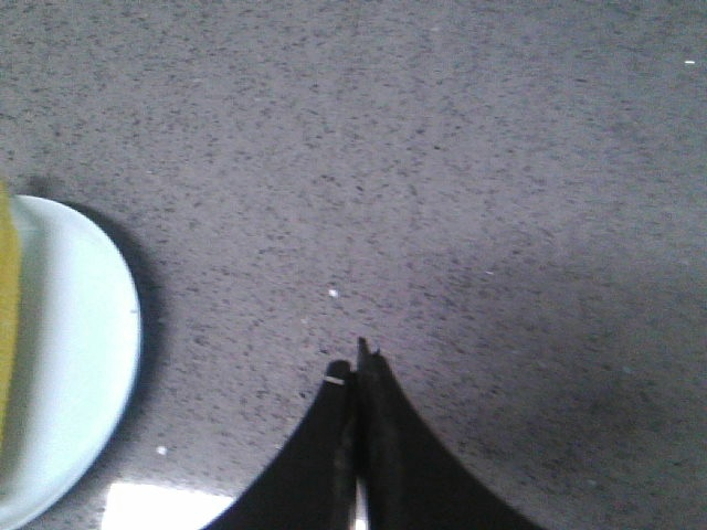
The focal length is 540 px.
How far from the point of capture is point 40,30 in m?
0.372

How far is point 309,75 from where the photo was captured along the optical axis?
0.338m

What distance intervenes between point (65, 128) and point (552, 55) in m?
0.302

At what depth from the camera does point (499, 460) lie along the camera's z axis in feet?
0.855

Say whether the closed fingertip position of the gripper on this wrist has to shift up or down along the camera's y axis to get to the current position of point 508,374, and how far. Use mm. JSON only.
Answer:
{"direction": "down", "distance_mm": 29}

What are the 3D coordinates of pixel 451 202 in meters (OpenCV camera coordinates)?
(0.056, -0.028, 0.303)

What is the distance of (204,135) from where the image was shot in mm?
333

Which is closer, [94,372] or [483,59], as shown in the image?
[94,372]

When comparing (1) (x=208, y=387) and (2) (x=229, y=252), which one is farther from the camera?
(2) (x=229, y=252)

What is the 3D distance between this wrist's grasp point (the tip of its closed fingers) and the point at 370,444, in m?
0.031

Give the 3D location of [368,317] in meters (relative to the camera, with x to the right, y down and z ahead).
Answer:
(0.010, 0.035, 0.288)

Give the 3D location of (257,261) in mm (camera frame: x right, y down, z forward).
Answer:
(-52, 5, 304)

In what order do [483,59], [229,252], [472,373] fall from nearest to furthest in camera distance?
[472,373]
[229,252]
[483,59]

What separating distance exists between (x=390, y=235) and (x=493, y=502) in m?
0.239

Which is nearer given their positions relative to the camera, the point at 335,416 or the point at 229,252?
the point at 335,416

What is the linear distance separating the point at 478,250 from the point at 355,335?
8.1cm

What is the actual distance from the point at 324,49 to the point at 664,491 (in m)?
0.300

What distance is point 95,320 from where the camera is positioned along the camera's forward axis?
297mm

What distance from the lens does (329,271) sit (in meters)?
0.298

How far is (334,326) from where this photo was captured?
28.8cm

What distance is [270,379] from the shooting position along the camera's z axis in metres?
0.283

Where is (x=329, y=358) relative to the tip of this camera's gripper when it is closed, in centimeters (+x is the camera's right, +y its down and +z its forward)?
(-1.4, 2.3, 16.7)

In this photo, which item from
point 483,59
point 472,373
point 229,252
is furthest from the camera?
point 483,59

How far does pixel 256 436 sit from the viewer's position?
275 mm

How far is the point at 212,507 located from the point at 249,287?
0.110 metres

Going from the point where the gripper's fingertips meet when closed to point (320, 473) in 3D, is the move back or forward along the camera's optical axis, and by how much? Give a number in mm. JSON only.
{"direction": "back", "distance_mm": 44}

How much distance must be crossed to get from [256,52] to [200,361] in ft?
0.639
